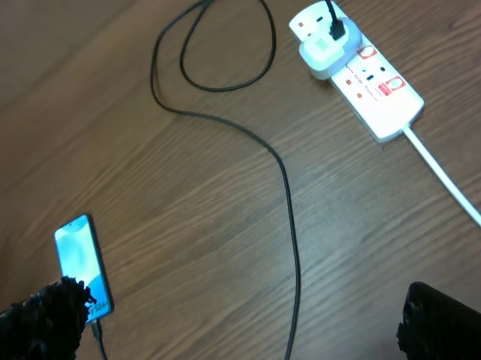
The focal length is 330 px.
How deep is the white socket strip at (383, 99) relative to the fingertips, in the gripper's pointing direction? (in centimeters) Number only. 30
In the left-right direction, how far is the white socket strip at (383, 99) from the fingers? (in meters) 0.15 right
